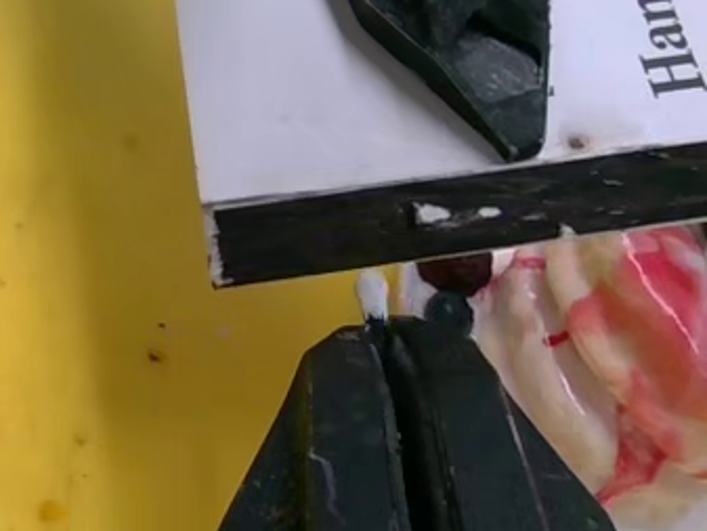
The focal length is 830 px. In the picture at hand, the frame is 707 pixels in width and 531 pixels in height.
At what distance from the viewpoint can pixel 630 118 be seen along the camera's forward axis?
108 mm

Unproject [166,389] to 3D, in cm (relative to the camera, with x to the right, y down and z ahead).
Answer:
(-3.9, 2.6, 17.2)

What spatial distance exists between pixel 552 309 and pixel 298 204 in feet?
0.396

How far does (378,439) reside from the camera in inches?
2.83

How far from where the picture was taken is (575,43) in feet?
0.366

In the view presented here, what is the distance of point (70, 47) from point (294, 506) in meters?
0.173

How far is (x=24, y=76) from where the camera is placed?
195 mm

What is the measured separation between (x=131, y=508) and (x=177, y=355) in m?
0.035

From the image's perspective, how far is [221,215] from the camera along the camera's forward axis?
0.322 ft

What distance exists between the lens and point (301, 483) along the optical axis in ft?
0.227

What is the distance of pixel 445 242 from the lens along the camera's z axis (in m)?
0.102

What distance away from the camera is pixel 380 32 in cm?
10.7

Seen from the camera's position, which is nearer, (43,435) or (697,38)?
(697,38)

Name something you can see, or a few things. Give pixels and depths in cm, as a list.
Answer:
- match (372, 301): 10.6 cm

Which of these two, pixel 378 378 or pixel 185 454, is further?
pixel 185 454

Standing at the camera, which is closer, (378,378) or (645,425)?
(378,378)

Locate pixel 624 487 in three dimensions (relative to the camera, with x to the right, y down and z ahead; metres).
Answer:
(0.065, 0.054, 0.200)

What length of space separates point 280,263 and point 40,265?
0.092 m
